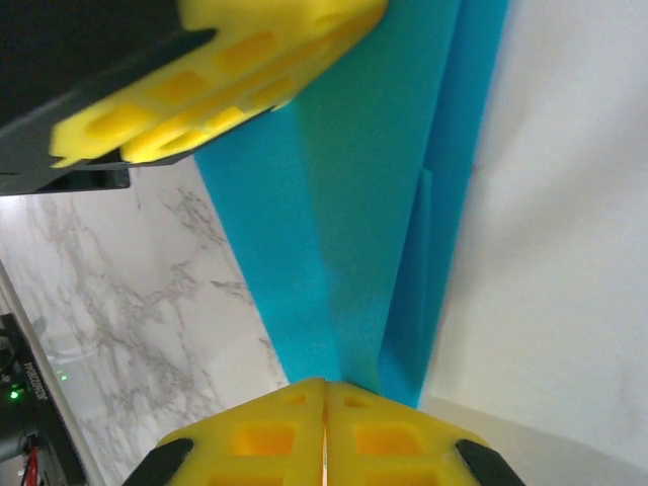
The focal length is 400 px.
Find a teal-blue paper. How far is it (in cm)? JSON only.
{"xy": [314, 182], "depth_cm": 9.5}
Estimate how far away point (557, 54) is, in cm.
6.1
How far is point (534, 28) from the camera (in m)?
0.063
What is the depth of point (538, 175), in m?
0.065
